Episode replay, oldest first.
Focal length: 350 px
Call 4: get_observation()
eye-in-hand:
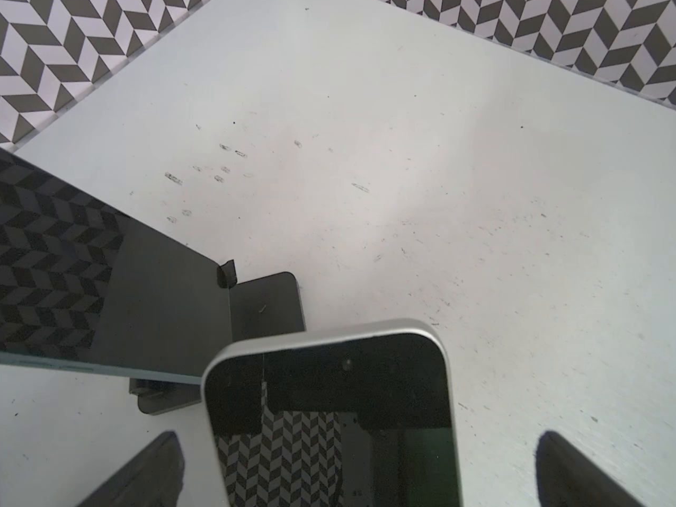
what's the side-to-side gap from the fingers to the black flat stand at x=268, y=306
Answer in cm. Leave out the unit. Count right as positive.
-5.5
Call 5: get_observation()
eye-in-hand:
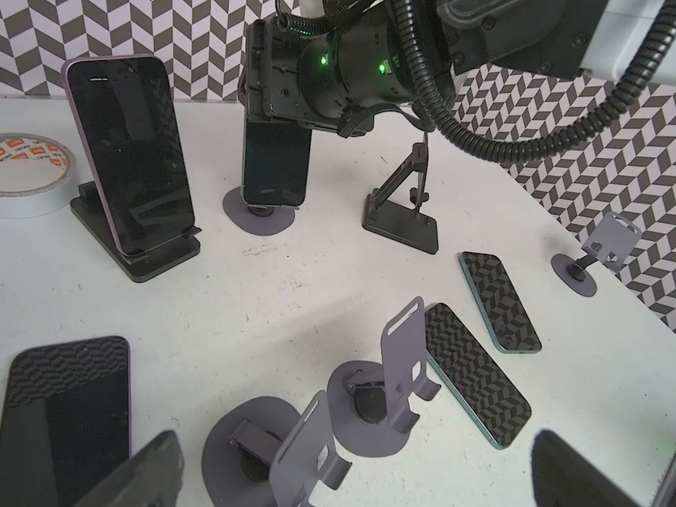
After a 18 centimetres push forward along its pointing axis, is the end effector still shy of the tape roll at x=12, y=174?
yes
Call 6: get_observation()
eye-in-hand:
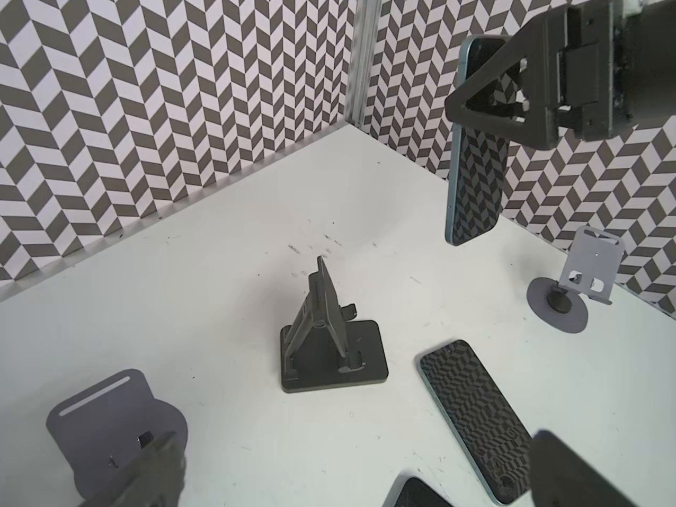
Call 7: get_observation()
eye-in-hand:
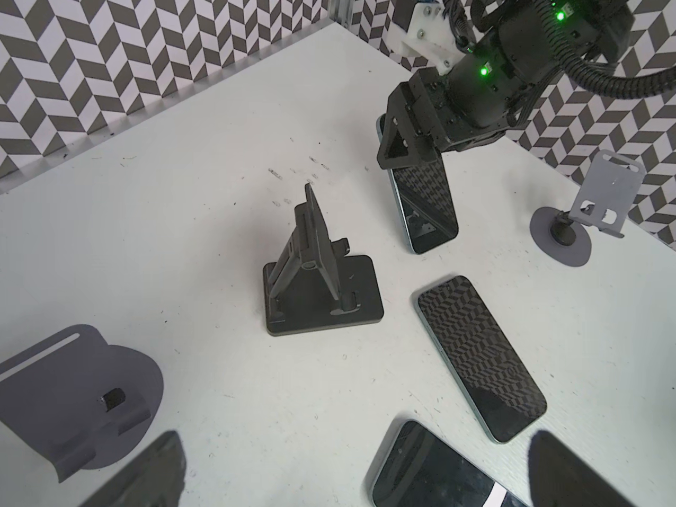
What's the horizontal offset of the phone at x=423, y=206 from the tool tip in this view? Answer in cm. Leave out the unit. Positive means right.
8.4
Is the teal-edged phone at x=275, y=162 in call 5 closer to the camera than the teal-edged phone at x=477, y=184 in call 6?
no
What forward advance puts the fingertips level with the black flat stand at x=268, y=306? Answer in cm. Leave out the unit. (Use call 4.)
14.8
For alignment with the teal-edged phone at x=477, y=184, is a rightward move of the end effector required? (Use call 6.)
yes
